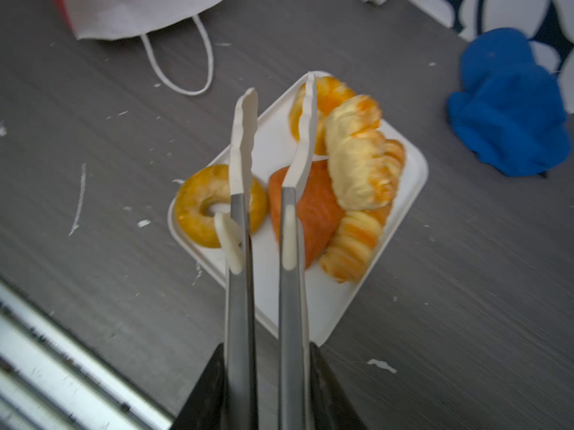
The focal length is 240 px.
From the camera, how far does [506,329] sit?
331 millimetres

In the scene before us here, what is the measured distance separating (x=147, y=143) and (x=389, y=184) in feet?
0.930

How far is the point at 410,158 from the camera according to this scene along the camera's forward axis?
36.6 cm

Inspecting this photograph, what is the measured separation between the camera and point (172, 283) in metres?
0.250

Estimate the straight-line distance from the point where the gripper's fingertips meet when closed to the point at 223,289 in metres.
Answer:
0.180

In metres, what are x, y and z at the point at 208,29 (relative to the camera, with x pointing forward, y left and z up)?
(0.354, 0.118, 0.259)

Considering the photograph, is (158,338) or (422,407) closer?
(158,338)

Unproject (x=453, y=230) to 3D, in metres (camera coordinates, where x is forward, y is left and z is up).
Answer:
(0.356, -0.229, -0.020)

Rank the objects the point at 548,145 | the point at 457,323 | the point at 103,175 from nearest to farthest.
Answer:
the point at 103,175
the point at 457,323
the point at 548,145

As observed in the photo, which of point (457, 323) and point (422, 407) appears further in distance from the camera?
point (457, 323)

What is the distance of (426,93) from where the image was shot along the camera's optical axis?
420mm

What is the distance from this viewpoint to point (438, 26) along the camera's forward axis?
47.7 cm

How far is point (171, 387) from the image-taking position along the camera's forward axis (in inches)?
8.85

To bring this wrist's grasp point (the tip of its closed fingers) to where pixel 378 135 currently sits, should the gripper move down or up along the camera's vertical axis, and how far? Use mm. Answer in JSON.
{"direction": "up", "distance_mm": 126}

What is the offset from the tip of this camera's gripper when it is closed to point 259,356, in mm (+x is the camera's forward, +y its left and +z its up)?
(158, 21, -88)

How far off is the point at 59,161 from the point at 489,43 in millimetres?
669

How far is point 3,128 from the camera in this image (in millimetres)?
250

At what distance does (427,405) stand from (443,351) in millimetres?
58

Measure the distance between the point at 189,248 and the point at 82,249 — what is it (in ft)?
0.365

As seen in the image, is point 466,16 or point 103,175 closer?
point 103,175

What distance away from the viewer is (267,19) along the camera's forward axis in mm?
386

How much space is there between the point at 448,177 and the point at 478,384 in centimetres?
25.1

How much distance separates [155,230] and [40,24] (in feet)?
1.019

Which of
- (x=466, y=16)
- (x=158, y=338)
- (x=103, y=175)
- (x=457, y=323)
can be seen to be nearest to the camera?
(x=158, y=338)

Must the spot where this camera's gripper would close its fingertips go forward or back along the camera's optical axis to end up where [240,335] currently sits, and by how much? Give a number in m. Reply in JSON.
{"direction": "back", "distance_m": 0.020}

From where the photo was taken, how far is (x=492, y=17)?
0.476 m

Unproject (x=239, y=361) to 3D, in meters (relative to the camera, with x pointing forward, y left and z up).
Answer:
(0.070, 0.014, -0.040)
